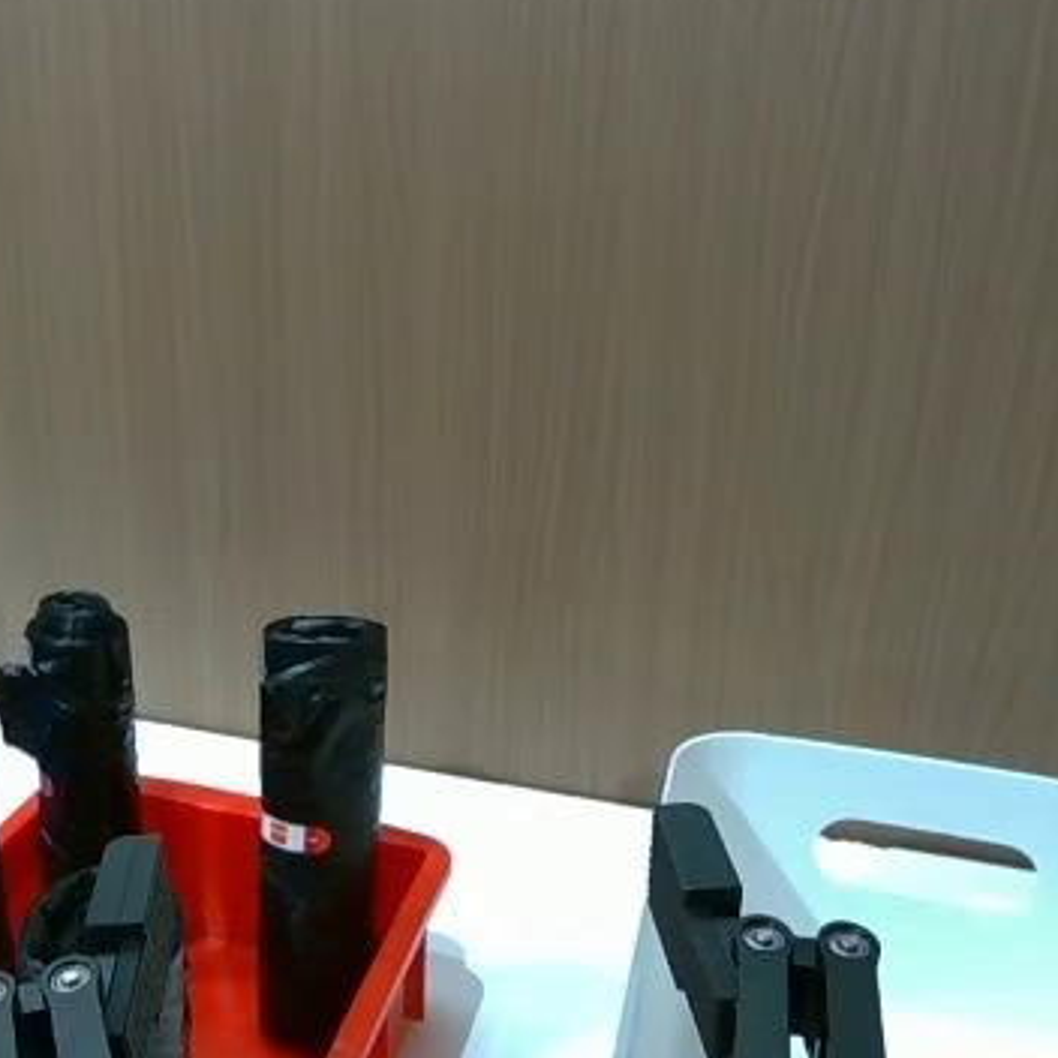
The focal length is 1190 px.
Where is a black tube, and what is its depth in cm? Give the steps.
Position in the image: (323, 665)
Edge pixels: (262, 834), (374, 834)
Size in the image = 374 − 262 = 112 px
True size ≈ 4.1 cm
Distance from the camera = focal length × true size / size in the image = 1190 × 4.1 / 112 = 43.6 cm
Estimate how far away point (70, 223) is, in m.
0.616
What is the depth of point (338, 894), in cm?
43.1
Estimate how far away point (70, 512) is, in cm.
67.0
